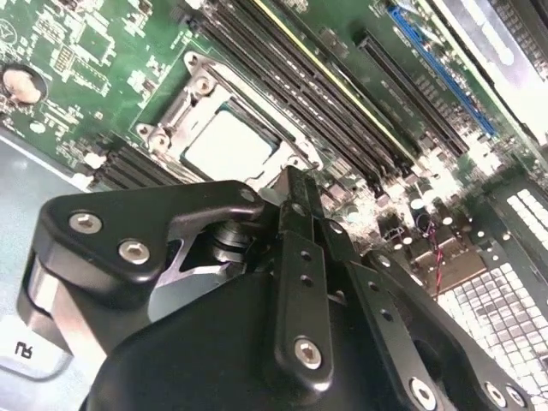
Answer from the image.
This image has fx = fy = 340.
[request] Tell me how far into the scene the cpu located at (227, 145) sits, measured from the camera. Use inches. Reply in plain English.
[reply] Relative to the camera, the cpu located at (227, 145) sits at a depth of 8.2 inches.
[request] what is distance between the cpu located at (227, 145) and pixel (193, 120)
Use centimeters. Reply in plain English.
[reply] The cpu located at (227, 145) and pixel (193, 120) sit about 2.5 centimeters from each other.
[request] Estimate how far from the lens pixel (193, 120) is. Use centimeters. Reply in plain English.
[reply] The distance between the lens and pixel (193, 120) is 20.0 centimeters.
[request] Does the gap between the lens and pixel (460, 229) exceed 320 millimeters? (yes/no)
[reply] No
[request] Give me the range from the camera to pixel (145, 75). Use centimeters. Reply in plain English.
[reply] Pixel (145, 75) appears at a camera distance of 19.4 centimeters.
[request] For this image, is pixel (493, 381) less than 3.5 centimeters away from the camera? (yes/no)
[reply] No
